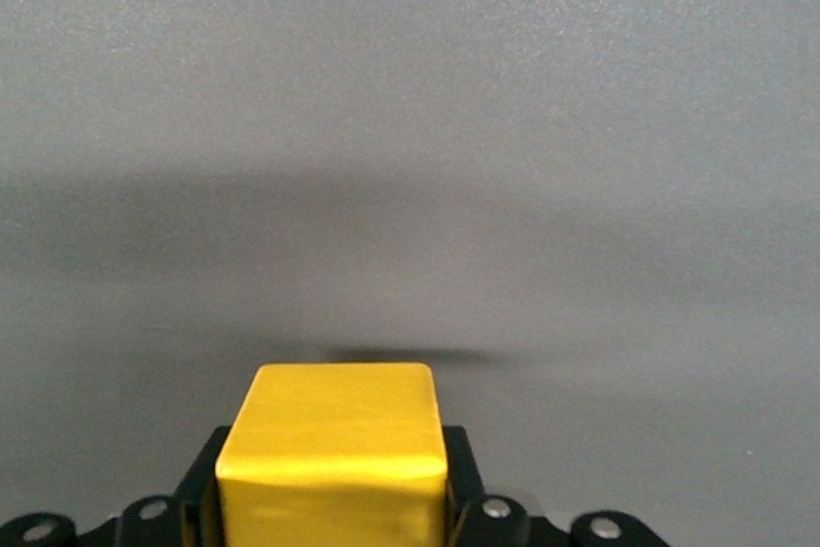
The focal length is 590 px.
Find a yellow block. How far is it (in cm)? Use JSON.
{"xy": [333, 459], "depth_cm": 12.3}
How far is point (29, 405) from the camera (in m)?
0.205
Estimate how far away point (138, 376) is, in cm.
20.1
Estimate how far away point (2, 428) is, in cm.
20.8
